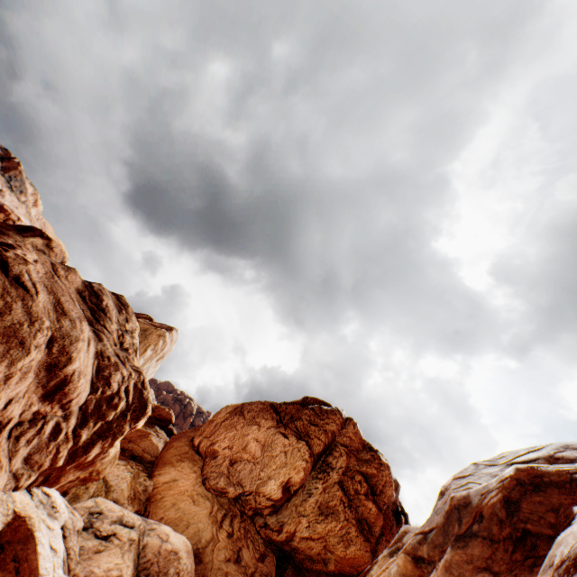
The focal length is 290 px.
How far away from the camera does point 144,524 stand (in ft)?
70.6

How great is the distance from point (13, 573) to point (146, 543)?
13.9m

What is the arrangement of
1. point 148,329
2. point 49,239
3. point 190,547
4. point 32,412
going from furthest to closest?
point 148,329 → point 190,547 → point 49,239 → point 32,412

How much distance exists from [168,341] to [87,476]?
59.0ft

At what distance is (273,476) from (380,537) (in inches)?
413

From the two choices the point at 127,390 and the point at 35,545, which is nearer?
the point at 35,545

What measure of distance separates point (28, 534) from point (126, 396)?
23.4ft

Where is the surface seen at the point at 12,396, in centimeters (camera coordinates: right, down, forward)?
(-1009, 393, 1053)

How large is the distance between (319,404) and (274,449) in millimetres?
10834

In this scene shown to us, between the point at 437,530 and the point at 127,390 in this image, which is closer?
the point at 437,530

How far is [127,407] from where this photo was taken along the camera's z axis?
1702 centimetres

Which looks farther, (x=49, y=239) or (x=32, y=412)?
(x=49, y=239)

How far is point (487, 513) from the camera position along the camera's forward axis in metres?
7.38

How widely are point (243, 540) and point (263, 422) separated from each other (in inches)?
413

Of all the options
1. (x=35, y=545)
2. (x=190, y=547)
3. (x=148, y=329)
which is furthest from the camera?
(x=148, y=329)

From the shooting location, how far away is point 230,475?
2852 centimetres

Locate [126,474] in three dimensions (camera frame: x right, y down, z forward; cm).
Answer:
(-1554, 1788, 2770)

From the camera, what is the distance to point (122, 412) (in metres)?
16.6

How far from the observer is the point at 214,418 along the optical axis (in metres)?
34.0

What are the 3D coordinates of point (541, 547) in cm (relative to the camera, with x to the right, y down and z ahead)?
(508, 520, 579)

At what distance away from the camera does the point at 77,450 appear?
1423 cm

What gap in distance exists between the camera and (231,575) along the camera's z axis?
84.1 feet

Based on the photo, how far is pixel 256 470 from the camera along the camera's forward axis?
28.1 m
